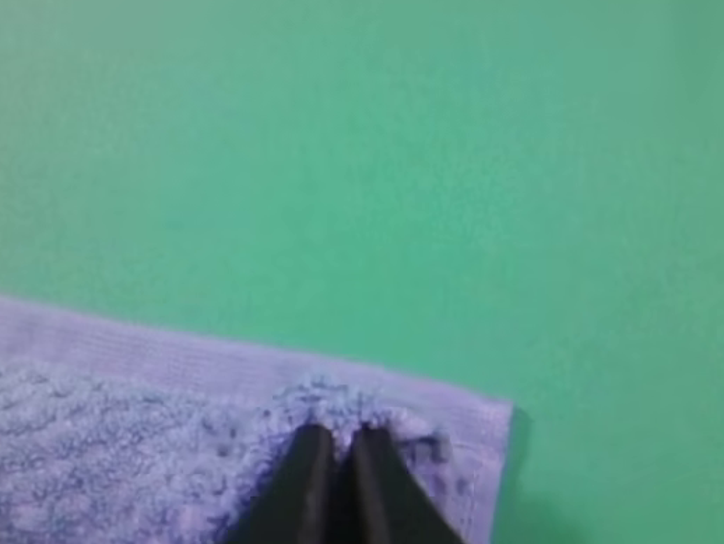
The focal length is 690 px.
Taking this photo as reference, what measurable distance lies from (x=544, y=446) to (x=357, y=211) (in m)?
0.07

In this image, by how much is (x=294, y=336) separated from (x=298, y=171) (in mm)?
40

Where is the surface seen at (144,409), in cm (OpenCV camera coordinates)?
(-4.5, 2.8, 14.2)

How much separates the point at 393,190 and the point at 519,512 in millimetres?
79

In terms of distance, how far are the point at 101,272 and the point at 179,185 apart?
27 millimetres

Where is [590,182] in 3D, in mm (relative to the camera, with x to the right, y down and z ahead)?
(55, -21, 168)

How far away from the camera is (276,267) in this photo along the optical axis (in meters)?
0.16

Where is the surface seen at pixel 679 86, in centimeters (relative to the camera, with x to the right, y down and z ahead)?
(7.7, -4.5, 17.2)

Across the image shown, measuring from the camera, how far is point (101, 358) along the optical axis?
0.15m

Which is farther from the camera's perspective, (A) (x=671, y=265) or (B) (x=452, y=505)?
(A) (x=671, y=265)

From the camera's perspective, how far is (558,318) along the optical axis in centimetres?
16.4

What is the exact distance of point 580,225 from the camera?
0.17 metres

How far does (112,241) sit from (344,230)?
0.06 m

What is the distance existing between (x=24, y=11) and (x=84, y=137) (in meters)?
0.04

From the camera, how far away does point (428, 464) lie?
0.473ft

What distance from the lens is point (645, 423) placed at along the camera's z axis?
161 mm

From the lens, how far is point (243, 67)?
0.554 ft

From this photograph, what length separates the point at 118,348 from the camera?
0.489ft

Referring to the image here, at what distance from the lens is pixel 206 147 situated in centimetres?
16.6

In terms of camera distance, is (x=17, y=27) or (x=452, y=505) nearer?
(x=452, y=505)

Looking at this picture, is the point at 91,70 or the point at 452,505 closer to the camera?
the point at 452,505
